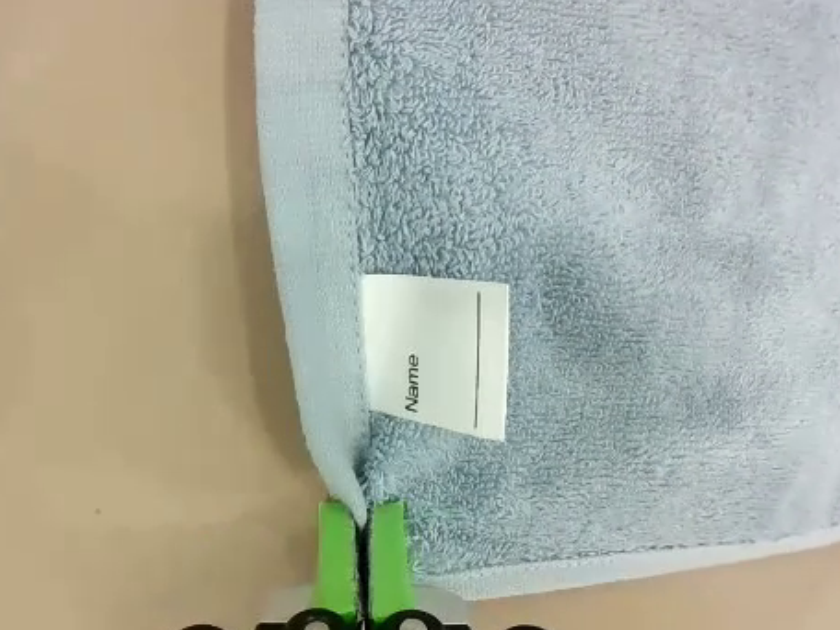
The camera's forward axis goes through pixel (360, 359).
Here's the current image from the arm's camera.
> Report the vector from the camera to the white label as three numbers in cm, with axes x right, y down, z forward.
[1.6, -0.1, 14.2]
